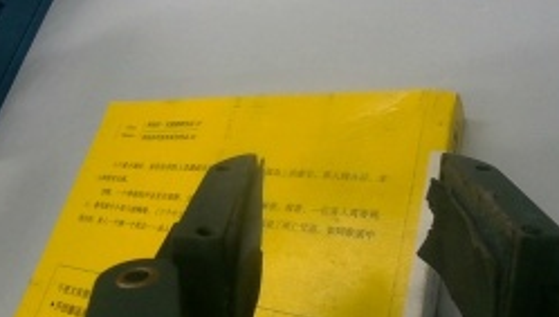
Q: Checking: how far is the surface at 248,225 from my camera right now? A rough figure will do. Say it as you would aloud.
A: three inches
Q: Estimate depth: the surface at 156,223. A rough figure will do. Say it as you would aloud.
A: seven inches
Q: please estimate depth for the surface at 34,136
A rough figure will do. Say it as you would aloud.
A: eleven inches
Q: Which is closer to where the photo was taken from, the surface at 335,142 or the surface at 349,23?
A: the surface at 335,142
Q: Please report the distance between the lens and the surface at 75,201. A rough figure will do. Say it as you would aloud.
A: eight inches
